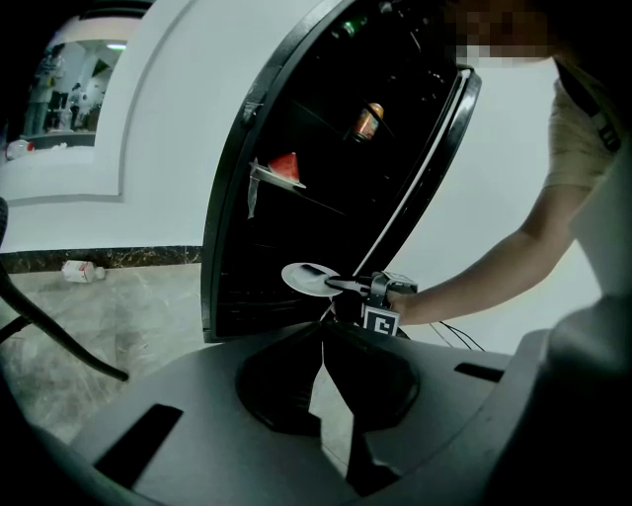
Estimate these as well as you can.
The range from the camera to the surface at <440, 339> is 20.7 inches.
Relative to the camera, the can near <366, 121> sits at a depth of 12.4 inches.
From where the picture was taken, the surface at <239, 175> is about 6.2 inches away.
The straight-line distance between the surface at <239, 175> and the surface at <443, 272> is 30.4 inches.
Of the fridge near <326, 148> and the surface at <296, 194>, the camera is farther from the fridge near <326, 148>.
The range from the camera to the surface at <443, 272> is 21.5 inches.
